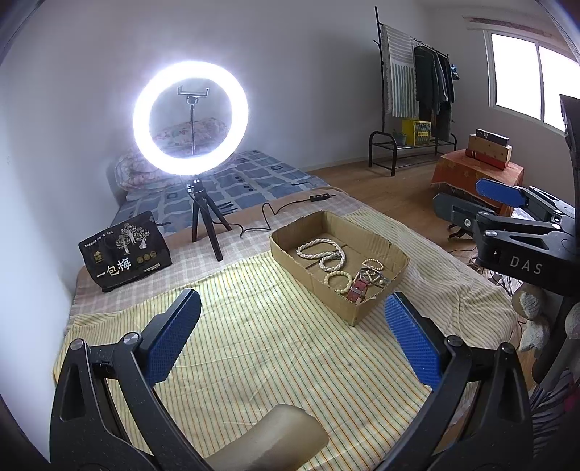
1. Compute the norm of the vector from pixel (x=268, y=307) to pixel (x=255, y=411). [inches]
The distance is about 7.8 in.
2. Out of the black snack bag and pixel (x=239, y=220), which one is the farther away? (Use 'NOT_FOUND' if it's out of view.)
I'd go with pixel (x=239, y=220).
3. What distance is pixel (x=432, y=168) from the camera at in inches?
I'd estimate 80.6 in.
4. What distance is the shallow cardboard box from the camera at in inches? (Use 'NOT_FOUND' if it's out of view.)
Its depth is about 16.7 in.
